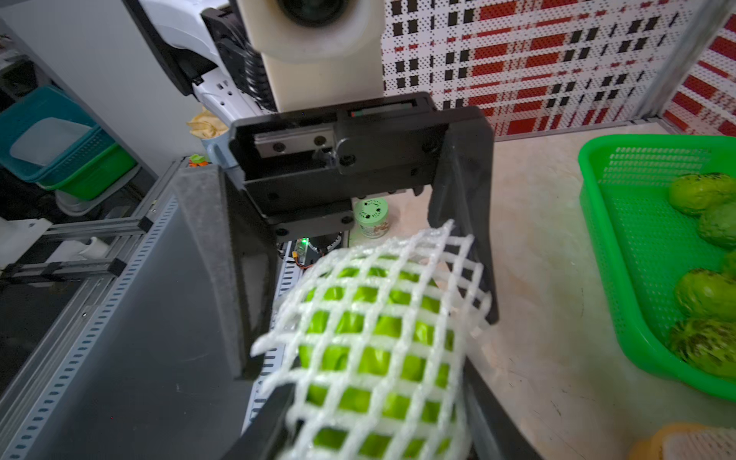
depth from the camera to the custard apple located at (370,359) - 6.9 cm
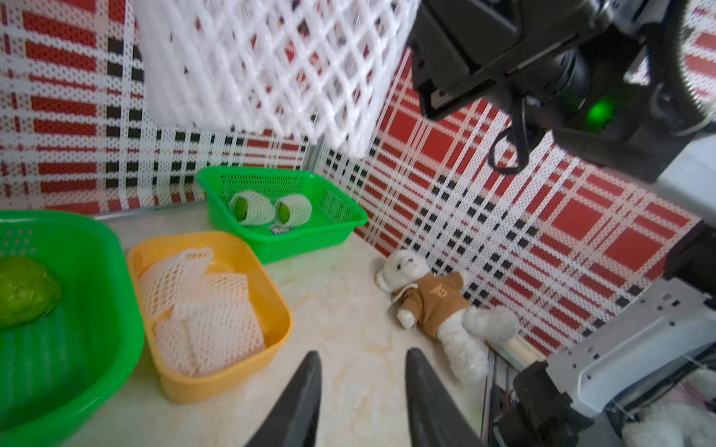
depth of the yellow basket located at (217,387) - 29.4 cm
